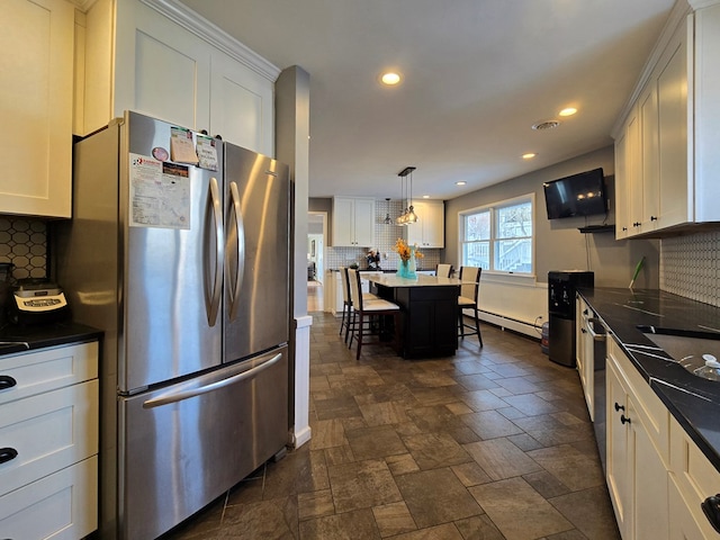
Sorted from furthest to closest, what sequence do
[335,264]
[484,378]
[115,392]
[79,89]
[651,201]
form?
[335,264], [484,378], [651,201], [79,89], [115,392]

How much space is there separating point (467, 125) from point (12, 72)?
2986 mm

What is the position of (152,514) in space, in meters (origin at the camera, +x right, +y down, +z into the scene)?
(-0.83, 0.98, 1.26)

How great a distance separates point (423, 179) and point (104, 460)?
4.85 m

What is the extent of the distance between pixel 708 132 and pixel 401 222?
3553mm

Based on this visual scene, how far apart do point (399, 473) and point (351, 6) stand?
8.03 ft

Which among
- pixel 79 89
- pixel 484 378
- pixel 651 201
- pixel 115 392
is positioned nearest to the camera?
pixel 115 392

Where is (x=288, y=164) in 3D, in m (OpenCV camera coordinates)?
(-0.45, -0.66, 2.00)

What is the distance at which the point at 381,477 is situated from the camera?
5.69 ft

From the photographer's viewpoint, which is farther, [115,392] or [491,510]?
[491,510]

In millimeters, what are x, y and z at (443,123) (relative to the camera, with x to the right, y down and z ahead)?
(769, -1347, 2902)

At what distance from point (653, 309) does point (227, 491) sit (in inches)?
102

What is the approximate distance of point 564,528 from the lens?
4.60 feet

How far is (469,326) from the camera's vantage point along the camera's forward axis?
5.28 meters

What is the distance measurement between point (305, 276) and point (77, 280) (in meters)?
1.11

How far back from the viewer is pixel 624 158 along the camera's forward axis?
8.99 ft

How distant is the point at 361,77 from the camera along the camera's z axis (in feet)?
7.09

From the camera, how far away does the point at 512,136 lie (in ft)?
10.6

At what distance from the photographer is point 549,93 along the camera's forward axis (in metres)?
2.38

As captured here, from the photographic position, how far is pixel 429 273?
6719mm

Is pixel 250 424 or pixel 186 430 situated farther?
pixel 250 424

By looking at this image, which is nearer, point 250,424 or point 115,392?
point 115,392

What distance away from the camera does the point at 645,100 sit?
7.02 feet
